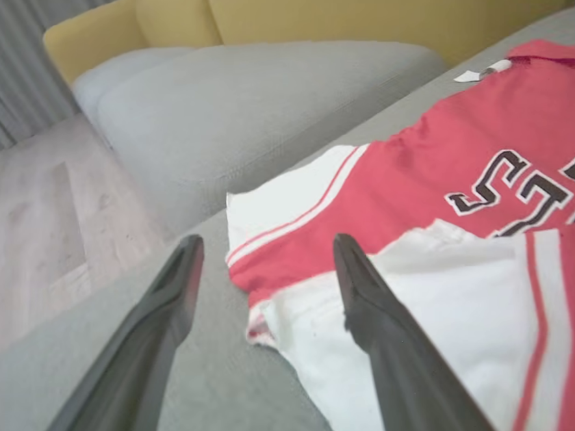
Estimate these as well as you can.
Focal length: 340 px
<question>I want the one farther from the camera, the spot at pixel [546, 262] or the spot at pixel [543, 375].
[A] the spot at pixel [546, 262] [B] the spot at pixel [543, 375]</question>
<answer>[A]</answer>
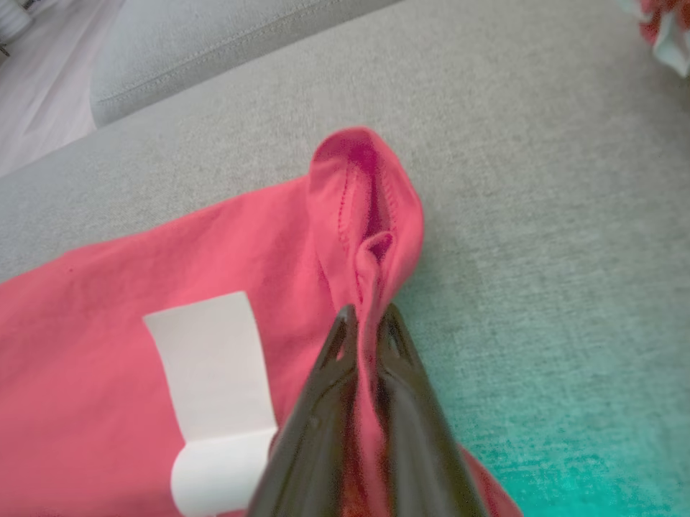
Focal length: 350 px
<question>I want the one farther from the camera, the garment near [82, 345] or the spot at pixel [628, 413].
[A] the spot at pixel [628, 413] [B] the garment near [82, 345]</question>
<answer>[B]</answer>
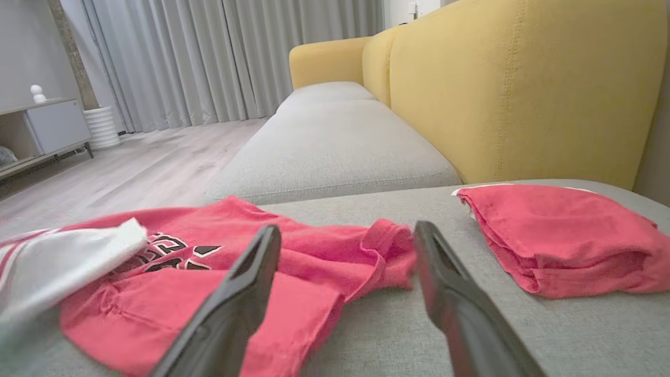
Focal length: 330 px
<question>I want the one farther from the camera, the garment near [182, 287] or the yellow backrest near [516, 74].
[A] the yellow backrest [B] the garment</question>
<answer>[A]</answer>
